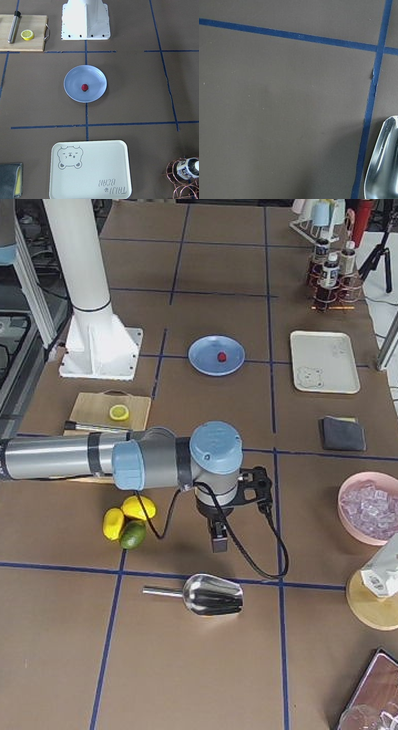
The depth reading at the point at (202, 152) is 381 mm.
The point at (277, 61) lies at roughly 368 mm from the camera.
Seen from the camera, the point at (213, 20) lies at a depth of 383 mm.
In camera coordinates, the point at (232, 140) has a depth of 375 mm.
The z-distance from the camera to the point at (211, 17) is 384 mm.
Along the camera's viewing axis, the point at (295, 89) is 364 mm out.
